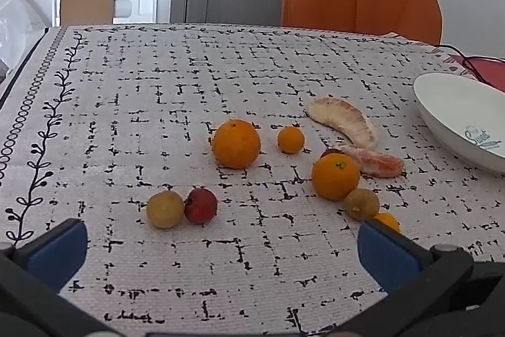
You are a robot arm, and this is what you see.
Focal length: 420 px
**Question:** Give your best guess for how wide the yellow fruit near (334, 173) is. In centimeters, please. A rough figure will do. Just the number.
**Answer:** 4

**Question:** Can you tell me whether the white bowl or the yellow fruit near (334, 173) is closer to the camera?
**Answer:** yellow fruit

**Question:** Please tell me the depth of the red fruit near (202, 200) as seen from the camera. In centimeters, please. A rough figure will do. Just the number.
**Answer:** 29

